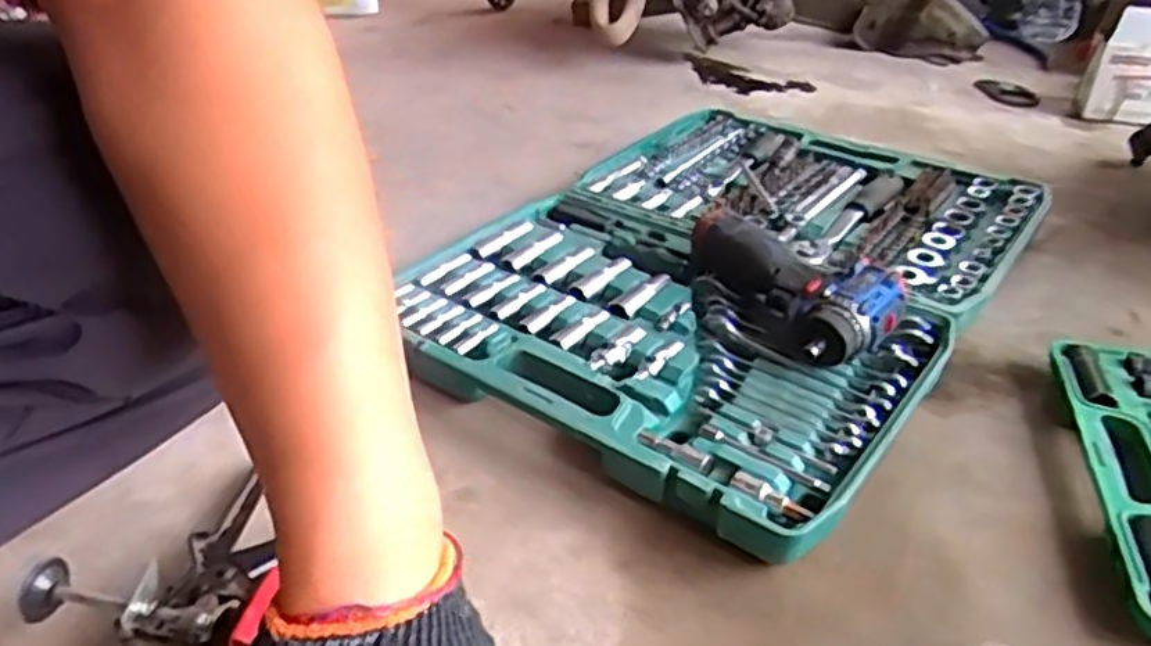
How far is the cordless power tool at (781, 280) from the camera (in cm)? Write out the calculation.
Opposite edges: (690, 243), (897, 325)
True size across the line of sight ≈ 20.3 cm
Size in pixels = √((897 - 690)² + (325 - 243)²) = 223 px
Focal length ≈ 840 px
Distance = focal length · true size / size in pixels = 840 · 20.3 / 223 = 76.5 cm
